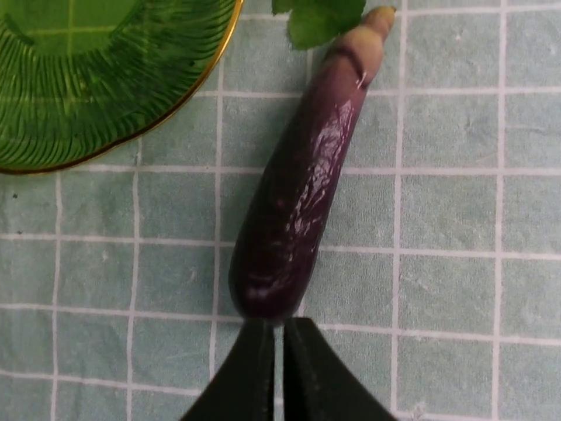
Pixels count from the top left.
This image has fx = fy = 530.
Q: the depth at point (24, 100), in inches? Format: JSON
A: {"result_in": 12.2}
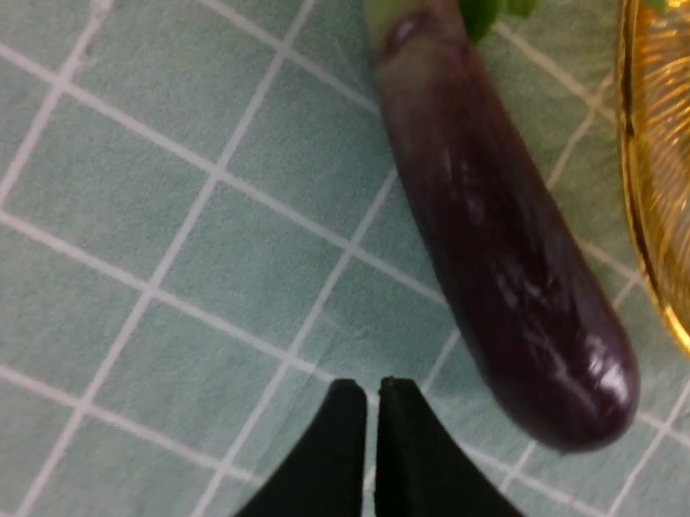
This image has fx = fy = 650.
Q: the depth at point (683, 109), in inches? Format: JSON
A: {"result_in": 8.7}
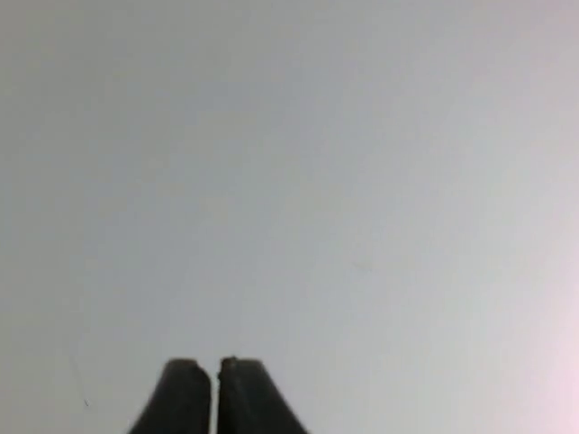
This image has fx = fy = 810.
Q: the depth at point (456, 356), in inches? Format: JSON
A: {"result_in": 35.3}
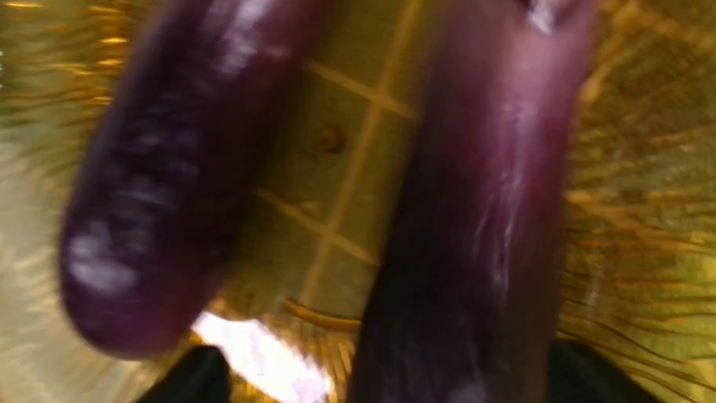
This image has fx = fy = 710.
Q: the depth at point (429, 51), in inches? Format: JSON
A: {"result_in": 6.6}
